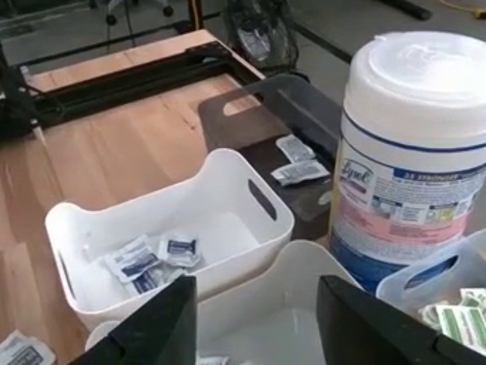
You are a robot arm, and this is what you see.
Question: To centre the tall white canister at (433, 80) in a zoomed-in view, which direction should the image itself be dragged, left or right?
[A] right
[B] left
Answer: B

Question: In the camera's view, shifting the gripper which way, right or left, would widen the sideways gap to the tall white canister at (433, 80)?
[A] left
[B] right
Answer: A

